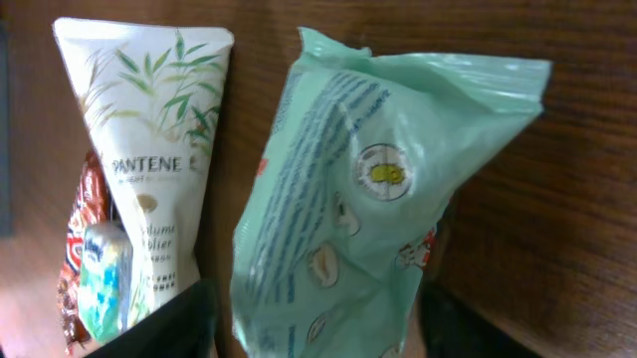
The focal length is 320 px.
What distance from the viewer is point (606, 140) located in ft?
0.27

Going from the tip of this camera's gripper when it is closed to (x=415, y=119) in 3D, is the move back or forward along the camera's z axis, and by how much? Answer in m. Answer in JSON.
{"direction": "back", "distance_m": 0.026}

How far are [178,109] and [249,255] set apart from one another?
91mm

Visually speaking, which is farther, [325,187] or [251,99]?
[251,99]

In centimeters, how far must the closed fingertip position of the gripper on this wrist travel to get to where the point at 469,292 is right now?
5.1

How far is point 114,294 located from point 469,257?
0.21 metres

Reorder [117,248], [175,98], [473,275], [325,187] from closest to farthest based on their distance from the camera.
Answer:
[325,187], [473,275], [175,98], [117,248]

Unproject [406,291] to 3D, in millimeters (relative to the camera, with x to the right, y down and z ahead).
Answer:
(27, 34, 96)

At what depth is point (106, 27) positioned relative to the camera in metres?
0.15

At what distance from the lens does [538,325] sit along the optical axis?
92 millimetres

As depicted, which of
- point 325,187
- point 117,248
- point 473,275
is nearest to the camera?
point 325,187

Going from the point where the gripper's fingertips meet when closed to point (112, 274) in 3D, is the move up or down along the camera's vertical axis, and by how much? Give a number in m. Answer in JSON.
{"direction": "down", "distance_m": 0.027}

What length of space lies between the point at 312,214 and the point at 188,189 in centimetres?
9.0

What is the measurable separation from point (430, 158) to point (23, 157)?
21.29 inches

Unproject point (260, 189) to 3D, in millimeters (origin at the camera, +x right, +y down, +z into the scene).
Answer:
(-15, 3, 87)

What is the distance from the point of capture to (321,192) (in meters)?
0.08

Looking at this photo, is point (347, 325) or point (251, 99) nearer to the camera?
point (347, 325)

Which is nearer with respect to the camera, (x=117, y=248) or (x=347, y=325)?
(x=347, y=325)

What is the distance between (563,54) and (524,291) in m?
0.07

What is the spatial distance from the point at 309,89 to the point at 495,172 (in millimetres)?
61

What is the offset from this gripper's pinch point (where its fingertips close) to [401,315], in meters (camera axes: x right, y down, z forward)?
(0.026, 0.007, 0.003)

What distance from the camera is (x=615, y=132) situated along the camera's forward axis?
80 millimetres

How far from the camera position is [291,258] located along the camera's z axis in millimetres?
80

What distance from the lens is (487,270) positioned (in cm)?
10.0

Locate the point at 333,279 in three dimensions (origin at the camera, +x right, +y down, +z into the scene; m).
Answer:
(0.005, 0.027, 0.085)

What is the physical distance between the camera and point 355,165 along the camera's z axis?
2.95 inches

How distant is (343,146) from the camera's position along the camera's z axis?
76 millimetres
